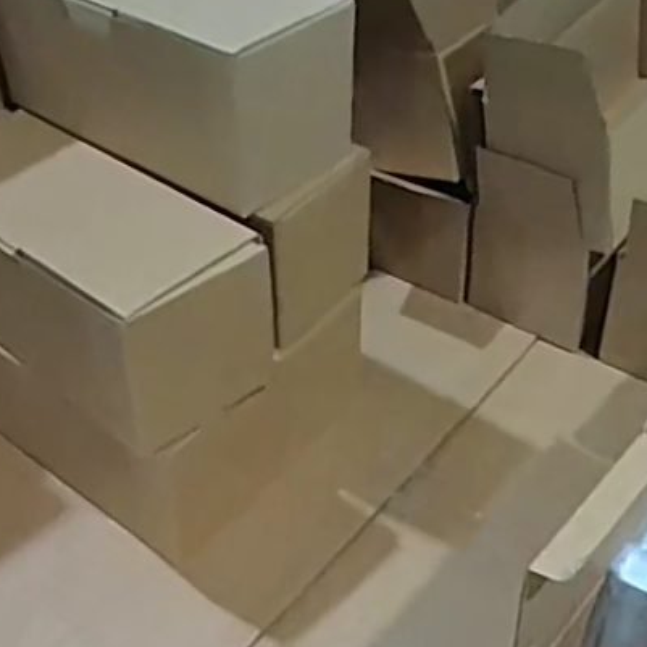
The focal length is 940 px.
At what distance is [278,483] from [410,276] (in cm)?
22.9

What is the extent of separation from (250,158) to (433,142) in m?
0.208

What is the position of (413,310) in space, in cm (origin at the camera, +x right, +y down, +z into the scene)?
(7.1, -1.1, 75.1)

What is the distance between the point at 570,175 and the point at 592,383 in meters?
0.158

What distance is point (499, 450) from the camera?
63.9cm

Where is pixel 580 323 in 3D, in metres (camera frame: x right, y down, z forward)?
(0.185, 0.000, 0.690)

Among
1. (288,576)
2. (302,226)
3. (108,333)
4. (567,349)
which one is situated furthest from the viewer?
(567,349)

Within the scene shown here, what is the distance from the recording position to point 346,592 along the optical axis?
1.820 ft

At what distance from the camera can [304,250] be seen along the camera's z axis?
0.546 m

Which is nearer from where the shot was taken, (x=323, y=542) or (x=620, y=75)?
(x=323, y=542)

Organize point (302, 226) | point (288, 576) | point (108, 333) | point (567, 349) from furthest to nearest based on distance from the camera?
point (567, 349) > point (288, 576) > point (302, 226) > point (108, 333)

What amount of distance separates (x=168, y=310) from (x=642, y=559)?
0.827 feet

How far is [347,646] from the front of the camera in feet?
1.736

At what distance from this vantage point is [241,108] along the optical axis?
478 millimetres

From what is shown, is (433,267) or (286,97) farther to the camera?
(433,267)

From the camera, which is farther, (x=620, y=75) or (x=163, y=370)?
(x=620, y=75)

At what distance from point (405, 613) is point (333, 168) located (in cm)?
25.6

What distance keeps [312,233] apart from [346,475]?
18.2 centimetres

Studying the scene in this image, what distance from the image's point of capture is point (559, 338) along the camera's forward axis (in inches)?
28.02

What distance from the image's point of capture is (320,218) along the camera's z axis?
1.775 feet

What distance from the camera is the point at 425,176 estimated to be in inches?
27.04

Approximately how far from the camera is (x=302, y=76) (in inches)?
19.55

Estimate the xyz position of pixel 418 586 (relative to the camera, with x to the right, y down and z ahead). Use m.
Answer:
(0.055, 0.152, 0.558)
